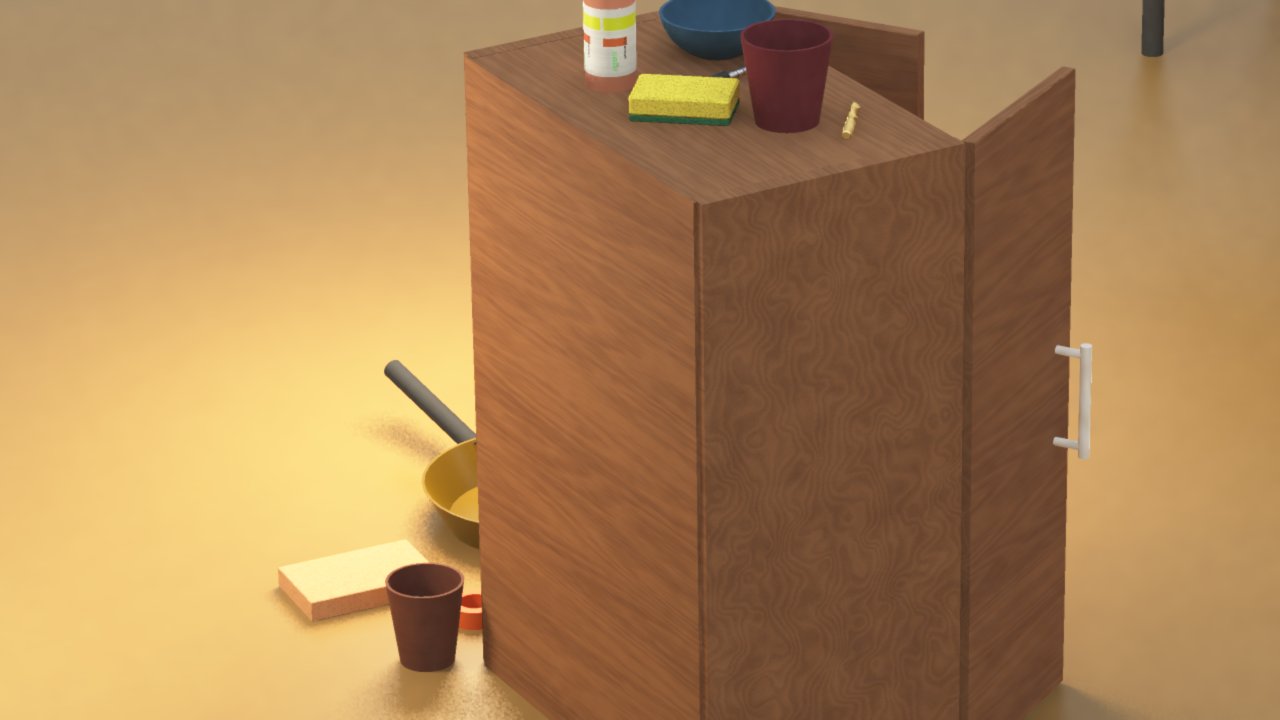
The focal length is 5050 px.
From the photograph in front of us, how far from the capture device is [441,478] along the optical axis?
17.272 feet

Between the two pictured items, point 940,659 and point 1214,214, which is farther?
point 1214,214

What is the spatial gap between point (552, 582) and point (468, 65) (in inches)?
19.54

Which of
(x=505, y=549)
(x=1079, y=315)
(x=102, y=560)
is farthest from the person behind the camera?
(x=1079, y=315)

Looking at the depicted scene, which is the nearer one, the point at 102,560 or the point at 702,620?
the point at 702,620

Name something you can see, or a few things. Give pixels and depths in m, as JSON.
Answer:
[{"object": "cup", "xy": [786, 72], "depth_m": 4.459}]

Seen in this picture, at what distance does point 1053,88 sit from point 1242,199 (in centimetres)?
144.7

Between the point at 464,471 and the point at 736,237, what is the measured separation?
98.7 cm

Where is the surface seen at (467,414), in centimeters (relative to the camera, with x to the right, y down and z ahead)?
(-18.7, 5.9, 547.7)

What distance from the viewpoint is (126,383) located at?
556.6 centimetres

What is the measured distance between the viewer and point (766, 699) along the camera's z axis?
4573 millimetres

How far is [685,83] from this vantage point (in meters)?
4.54

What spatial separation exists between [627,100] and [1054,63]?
193.2cm

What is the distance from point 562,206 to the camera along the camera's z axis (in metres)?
4.57

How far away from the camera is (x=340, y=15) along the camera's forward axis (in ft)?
21.73

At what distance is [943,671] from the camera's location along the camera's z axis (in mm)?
4668

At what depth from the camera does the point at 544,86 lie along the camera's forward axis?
4.61 m

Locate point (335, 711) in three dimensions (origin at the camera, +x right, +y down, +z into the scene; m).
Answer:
(-0.293, 0.338, 4.859)
